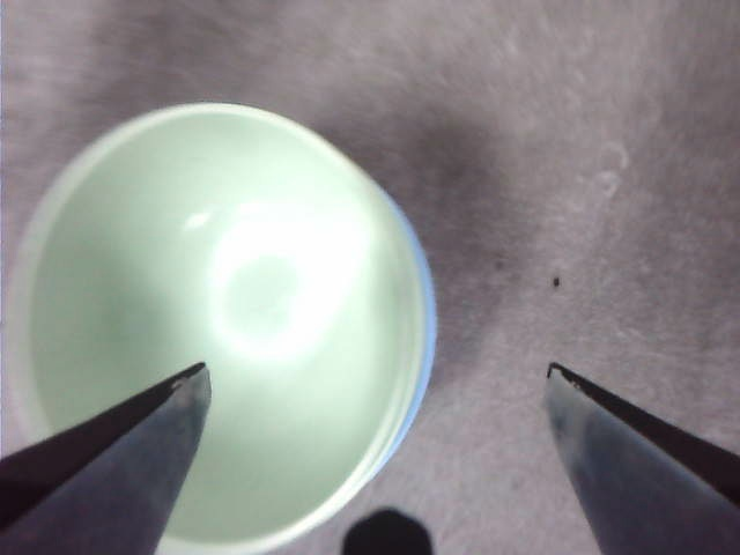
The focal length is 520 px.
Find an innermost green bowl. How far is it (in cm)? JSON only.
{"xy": [212, 236], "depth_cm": 23.3}
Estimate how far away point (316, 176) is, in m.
0.20
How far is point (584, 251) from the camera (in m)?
0.21
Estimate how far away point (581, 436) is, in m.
0.11
